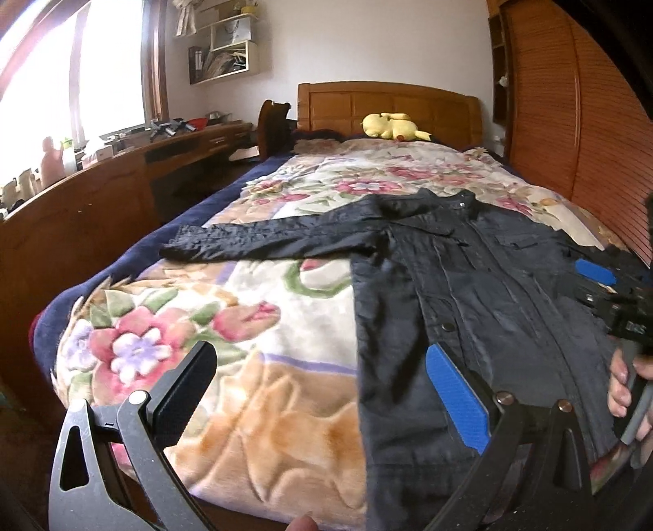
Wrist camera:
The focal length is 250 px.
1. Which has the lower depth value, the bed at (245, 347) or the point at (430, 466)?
The point at (430, 466) is closest.
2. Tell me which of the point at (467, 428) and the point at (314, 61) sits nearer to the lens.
That would be the point at (467, 428).
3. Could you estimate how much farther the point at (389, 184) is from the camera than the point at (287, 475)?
Approximately 617 mm.
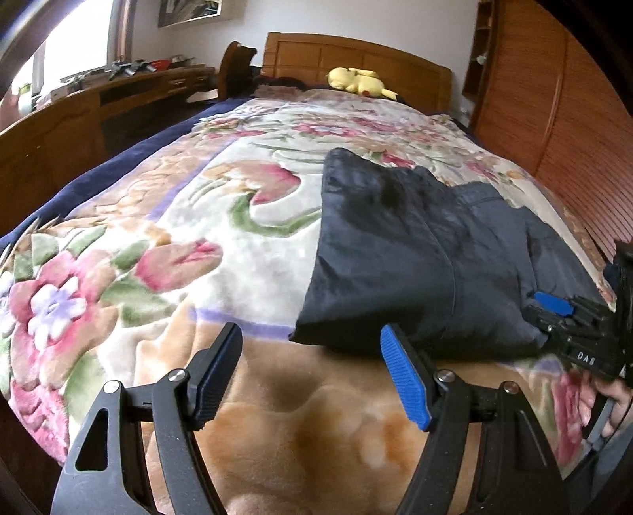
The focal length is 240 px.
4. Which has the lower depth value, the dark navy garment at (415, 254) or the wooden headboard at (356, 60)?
The dark navy garment is closest.
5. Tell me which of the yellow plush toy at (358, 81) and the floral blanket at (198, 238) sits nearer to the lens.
That would be the floral blanket.
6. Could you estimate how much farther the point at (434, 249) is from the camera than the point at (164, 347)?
Approximately 49 mm.
